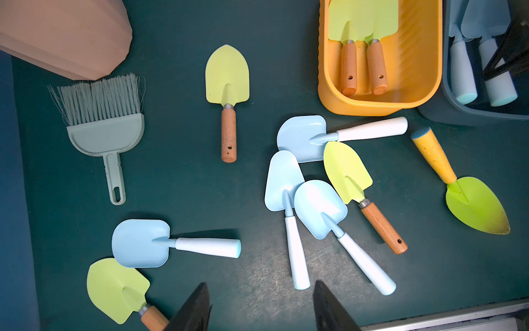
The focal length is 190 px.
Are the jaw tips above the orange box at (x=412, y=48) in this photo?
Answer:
No
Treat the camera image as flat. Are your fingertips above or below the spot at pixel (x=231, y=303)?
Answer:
Above
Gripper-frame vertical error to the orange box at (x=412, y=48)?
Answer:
4.8 inches up
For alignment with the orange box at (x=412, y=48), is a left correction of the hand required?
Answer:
No
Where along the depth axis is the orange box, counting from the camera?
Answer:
11.5 inches
